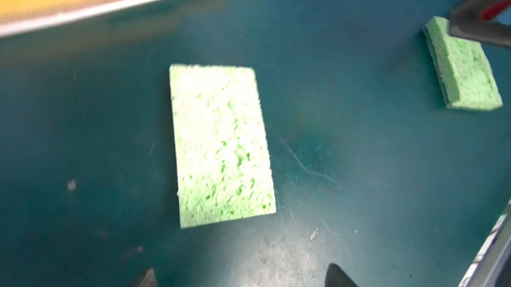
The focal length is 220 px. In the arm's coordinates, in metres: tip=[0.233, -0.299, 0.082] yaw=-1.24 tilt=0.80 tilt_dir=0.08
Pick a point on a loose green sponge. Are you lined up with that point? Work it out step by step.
Loose green sponge: pixel (220, 143)
Spot straight below the gripper: (213, 256)
Gap right in the image ~ -0.001 m
Gap up in the image ~ 0.075 m
Image right, in the arm's axes = (cos(yaw), sin(yaw)) = (cos(-1.24), sin(-1.24)) = (0.325, -0.946)
Image up, in the arm's axes = (-sin(yaw), cos(yaw)) = (0.946, 0.325)
Move = gap right * image right + gap up * image up = -0.001 * (0.325, -0.946) + 0.075 * (0.946, 0.325) = (0.071, 0.025) m
Target = tip + move = (0.233, -0.299) + (0.071, 0.025) = (0.304, -0.274) m
Distance to move = sqrt(0.071**2 + 0.025**2) = 0.075 m
Lined up (within 0.02 m)? 0.075 >= 0.02, so no
